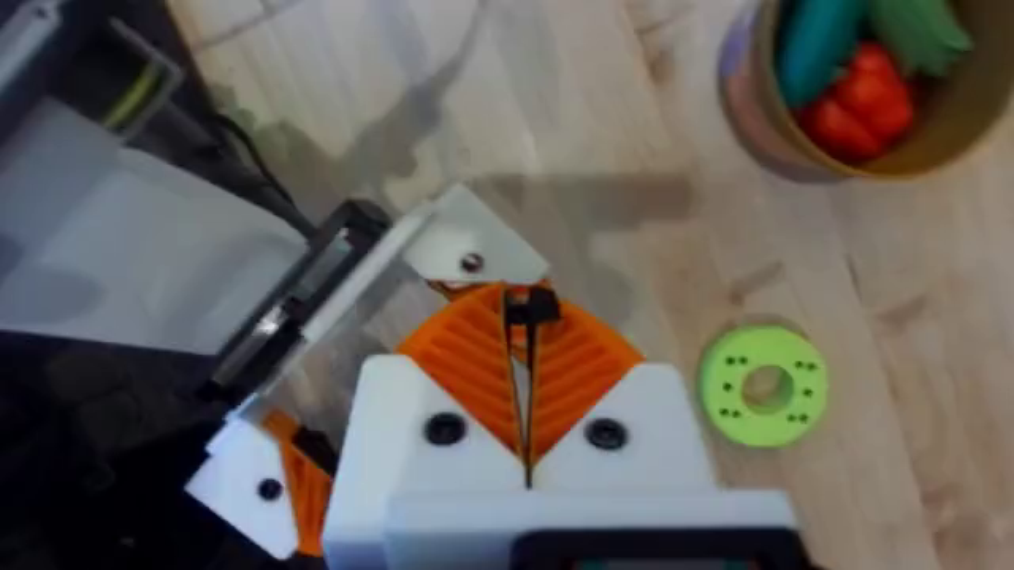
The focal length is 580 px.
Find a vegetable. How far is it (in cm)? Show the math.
Position in the image: (824, 38)
Endpoints: (780, 46), (848, 56)
Apparent span = sqrt((848 - 780)^2 + (56 - 46)^2) = 69 px
Real span ≈ 3.7 cm
Distance = focal length * real span / apparent span = 580 * 3.7 / 69 = 31.1 cm
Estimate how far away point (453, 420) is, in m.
0.141
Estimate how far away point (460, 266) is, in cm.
24.1
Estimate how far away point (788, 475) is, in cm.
44.3
